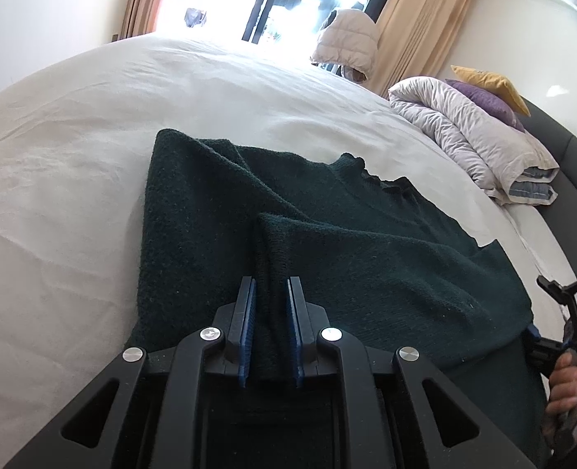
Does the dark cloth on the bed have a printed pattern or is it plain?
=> The dark cloth is plain, with no printed pattern.
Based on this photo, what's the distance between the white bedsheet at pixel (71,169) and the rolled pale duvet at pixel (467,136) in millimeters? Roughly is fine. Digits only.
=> 1245
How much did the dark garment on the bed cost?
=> The photo can't show that.
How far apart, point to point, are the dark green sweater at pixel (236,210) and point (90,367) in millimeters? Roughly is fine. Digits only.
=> 111
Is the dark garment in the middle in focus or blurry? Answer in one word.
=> Focused
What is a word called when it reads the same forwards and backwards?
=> A word that reads the same in both directions is called a palindrome.
